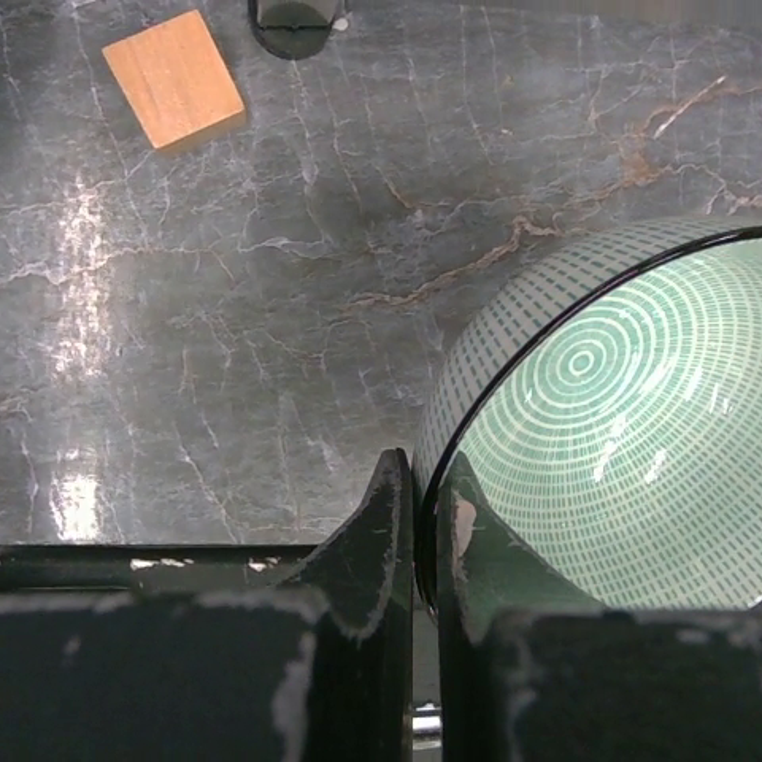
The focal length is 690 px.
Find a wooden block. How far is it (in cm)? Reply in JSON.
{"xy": [173, 76], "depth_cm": 16.5}
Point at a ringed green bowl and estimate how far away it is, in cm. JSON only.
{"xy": [681, 421], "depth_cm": 17.2}
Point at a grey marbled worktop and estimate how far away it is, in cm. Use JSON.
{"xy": [229, 318], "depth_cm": 20.4}
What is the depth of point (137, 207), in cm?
19.1
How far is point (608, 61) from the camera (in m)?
0.220
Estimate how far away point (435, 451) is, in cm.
11.5
